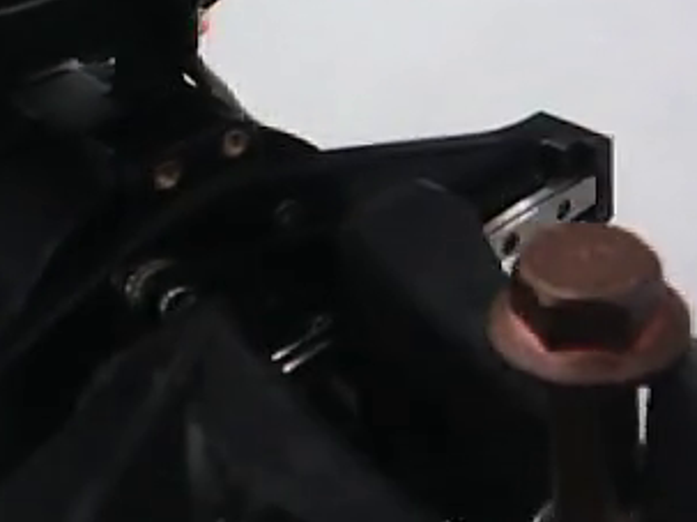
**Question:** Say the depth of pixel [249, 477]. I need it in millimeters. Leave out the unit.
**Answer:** 116

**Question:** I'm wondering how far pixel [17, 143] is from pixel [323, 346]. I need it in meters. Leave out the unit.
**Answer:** 0.06

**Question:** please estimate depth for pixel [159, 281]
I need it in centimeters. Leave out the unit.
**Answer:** 15

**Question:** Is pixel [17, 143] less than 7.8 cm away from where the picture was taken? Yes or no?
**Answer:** no

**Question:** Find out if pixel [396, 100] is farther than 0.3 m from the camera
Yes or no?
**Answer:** yes

